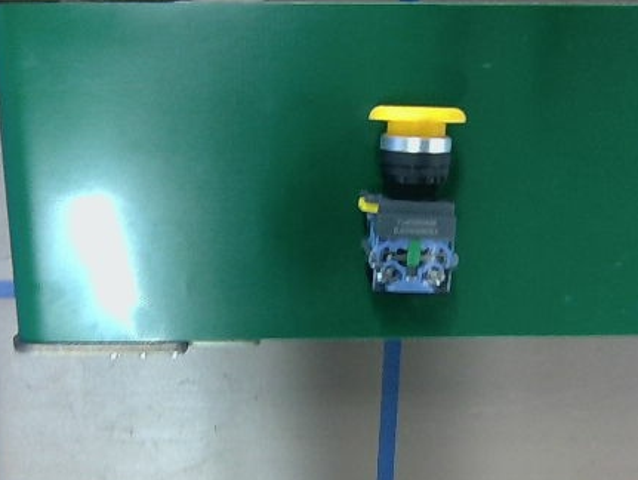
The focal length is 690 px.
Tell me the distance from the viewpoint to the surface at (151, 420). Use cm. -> Roughly 39.6 cm.
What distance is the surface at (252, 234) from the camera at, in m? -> About 0.311 m from the camera.
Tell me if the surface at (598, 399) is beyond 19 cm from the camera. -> yes
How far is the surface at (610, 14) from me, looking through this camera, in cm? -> The depth is 30.5 cm.
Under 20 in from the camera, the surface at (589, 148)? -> yes
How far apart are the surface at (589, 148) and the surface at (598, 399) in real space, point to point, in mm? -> Best guess: 171 mm.
